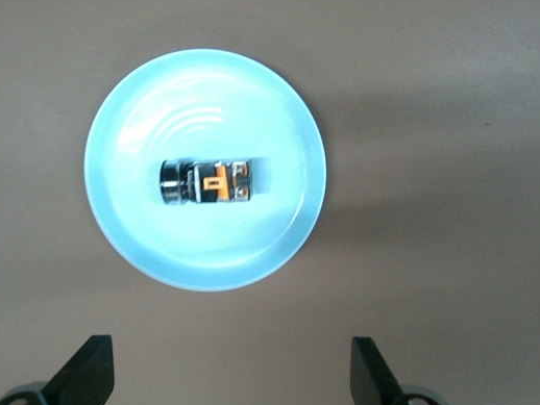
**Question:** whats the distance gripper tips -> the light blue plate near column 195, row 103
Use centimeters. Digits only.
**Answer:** 20.5

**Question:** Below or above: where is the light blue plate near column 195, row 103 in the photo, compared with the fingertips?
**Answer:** above

